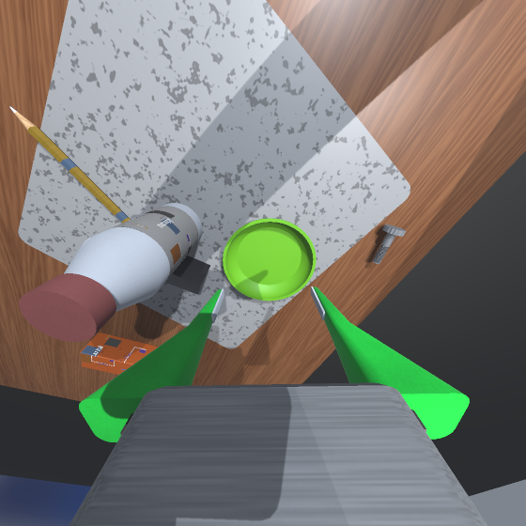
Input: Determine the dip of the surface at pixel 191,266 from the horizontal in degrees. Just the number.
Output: 90
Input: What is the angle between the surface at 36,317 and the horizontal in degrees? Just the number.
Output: 0
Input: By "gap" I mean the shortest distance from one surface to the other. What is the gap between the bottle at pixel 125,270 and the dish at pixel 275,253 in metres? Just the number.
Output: 0.028
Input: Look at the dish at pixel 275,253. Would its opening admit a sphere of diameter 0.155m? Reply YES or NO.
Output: NO
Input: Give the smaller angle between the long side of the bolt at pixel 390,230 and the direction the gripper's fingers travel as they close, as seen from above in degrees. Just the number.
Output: 76
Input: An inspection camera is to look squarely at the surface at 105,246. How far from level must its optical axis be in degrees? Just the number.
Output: 23
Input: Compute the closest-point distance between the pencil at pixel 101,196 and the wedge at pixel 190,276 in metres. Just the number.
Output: 0.015
